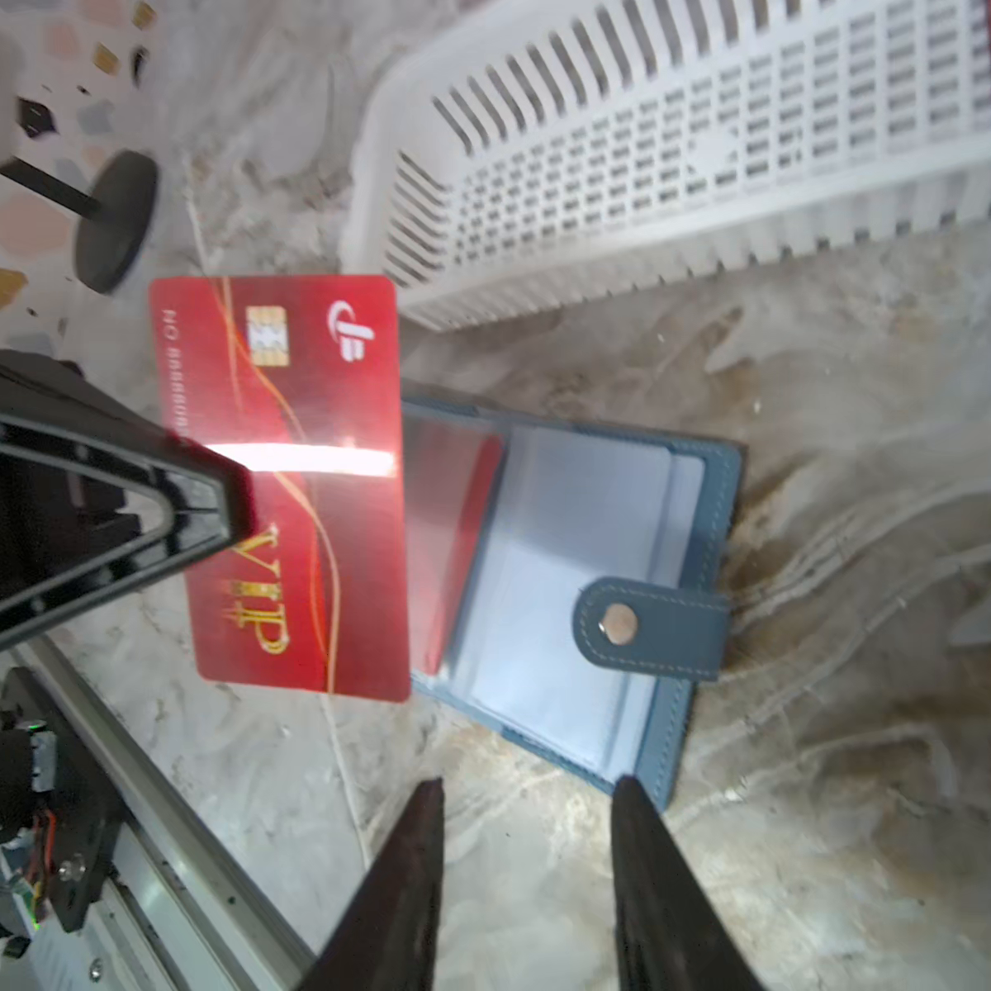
(1) If this photo were printed and then turned round through a full circle, which side would the blue-grey card holder @ (684, 617) be on, right or left?
a. right
b. left
Solution: a. right
(2) If you had to point to where the blue-grey card holder @ (684, 617) isn't, would you point left or right of centre?
a. right
b. left
Solution: b. left
